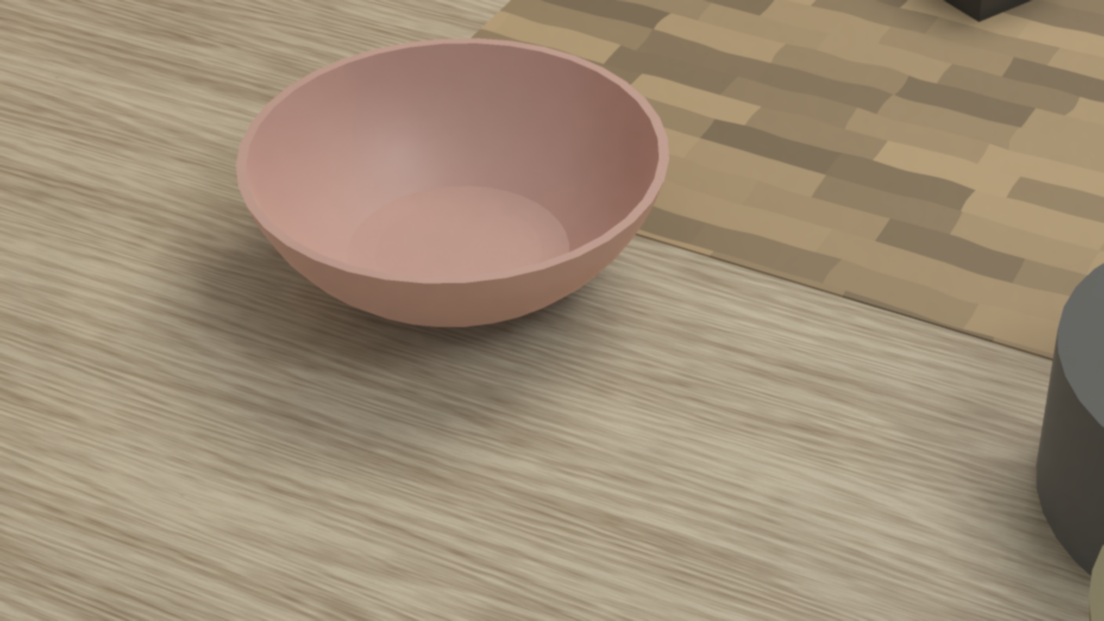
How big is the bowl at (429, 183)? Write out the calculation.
Actual span ≈ 12.5 cm
Opposite edges: (239, 188), (664, 177)
Apparent span = √((664 - 239)² + (188 - 177)²) = 425 px
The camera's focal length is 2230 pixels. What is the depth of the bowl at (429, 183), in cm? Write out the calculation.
Depth = focal length · actual span / apparent span = 2230 · 12.5 / 425 = 65.6 cm
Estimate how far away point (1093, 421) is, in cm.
55.7
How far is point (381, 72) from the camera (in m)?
0.712
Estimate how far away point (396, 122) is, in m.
0.715
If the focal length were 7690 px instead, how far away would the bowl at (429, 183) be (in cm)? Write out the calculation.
Depth = focal length · actual span / apparent span = 7690 · 12.5 / 425 = 226.2 cm
